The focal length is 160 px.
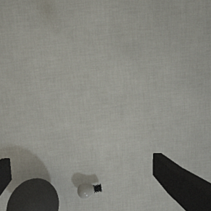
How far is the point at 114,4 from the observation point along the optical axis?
0.225 m

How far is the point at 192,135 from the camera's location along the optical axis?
0.907 feet

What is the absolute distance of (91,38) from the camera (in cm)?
22.4

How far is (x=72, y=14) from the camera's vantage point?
0.704 feet

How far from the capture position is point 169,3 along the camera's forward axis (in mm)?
242

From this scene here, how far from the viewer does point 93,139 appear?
0.243 metres

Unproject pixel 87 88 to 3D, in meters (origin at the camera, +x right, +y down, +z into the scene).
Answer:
(-0.029, -0.026, 0.232)

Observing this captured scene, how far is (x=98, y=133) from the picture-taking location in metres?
0.244

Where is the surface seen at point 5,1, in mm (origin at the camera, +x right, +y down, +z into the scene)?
(-134, -139, 194)

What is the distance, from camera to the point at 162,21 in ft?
0.797

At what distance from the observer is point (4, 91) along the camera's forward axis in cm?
20.7

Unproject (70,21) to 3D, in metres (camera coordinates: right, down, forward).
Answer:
(-0.050, -0.115, 0.215)
